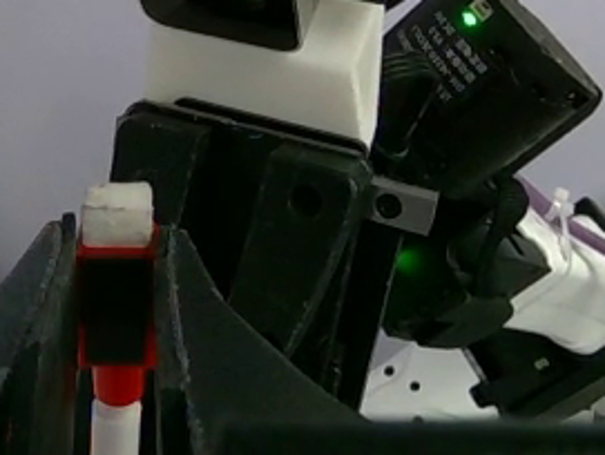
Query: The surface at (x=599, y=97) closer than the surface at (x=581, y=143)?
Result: yes
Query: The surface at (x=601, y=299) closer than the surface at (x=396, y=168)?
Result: no
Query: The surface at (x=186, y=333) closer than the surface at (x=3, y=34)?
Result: yes
